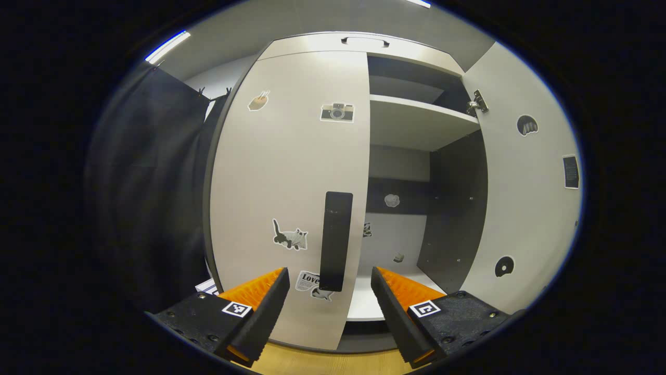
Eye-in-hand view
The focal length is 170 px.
Width across the black handle @ column 338, row 199, please. 3.1 centimeters
